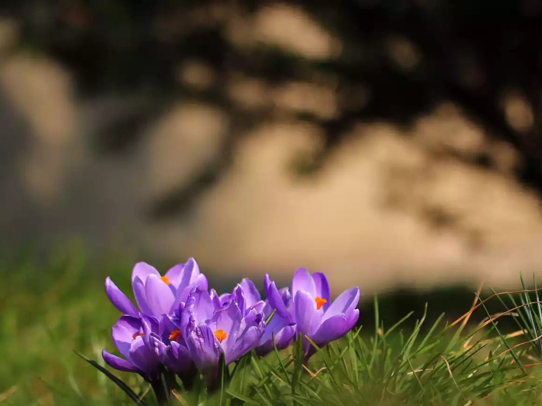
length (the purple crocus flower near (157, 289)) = 6 cm
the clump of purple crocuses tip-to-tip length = 17 cm
